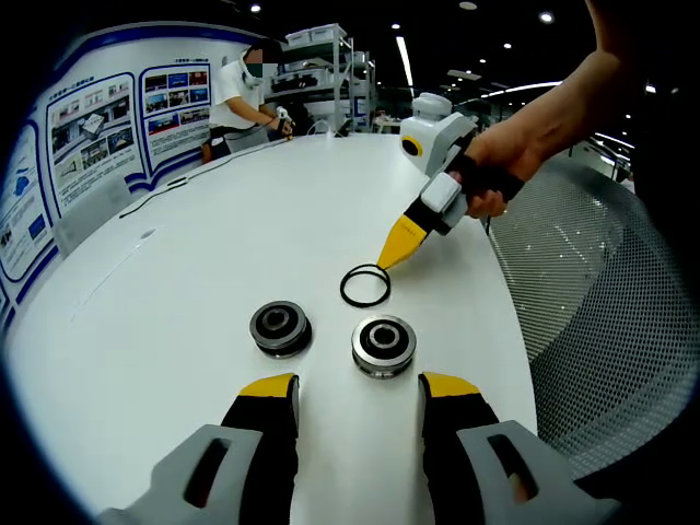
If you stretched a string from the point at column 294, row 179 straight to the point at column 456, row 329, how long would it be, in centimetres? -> about 46.6 cm
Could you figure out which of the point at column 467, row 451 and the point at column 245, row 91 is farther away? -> the point at column 245, row 91
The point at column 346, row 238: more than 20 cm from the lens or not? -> yes
